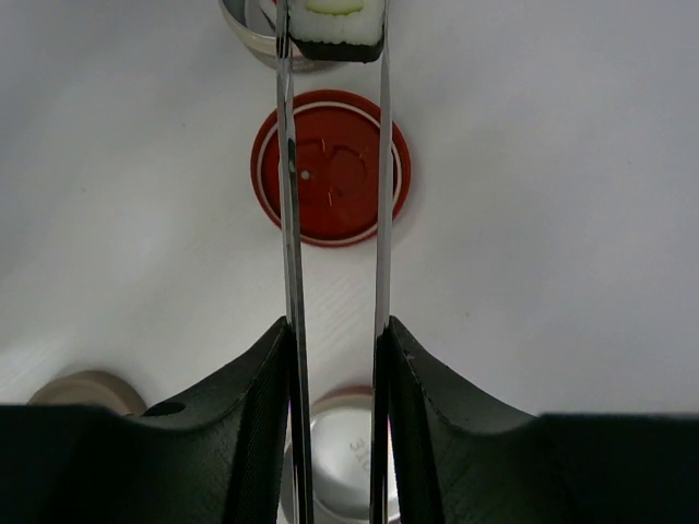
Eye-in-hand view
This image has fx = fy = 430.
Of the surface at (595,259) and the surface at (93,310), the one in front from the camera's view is the surface at (595,259).
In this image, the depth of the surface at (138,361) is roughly 14.3 inches.
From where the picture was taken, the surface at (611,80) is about 12.5 inches away.
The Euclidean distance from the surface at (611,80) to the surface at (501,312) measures 7.6 inches.
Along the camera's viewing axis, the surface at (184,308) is 14.1 inches out.
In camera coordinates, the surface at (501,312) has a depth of 12.7 inches.
